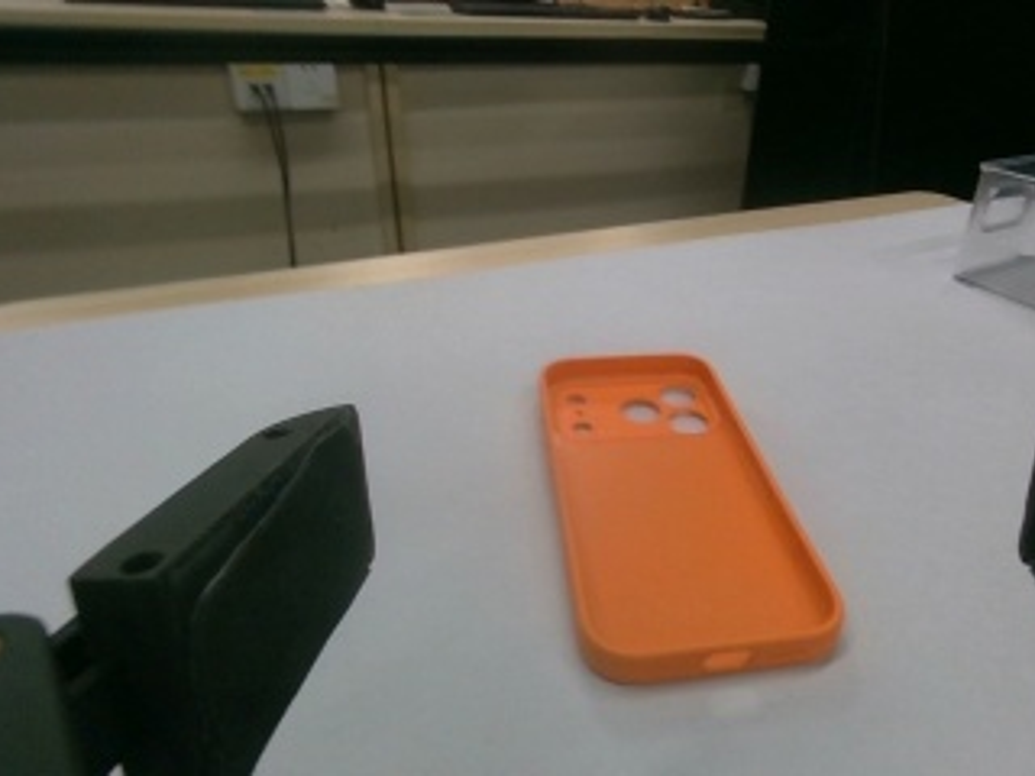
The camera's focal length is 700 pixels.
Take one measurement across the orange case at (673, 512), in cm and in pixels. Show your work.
Real size: about 7.5 cm
Edges: (564, 529), (781, 496)
Size in pixels = sqrt((781 - 564)^2 + (529 - 496)^2) = 219 px
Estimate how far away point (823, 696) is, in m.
0.180
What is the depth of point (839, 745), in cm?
16.8
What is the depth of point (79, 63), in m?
1.064
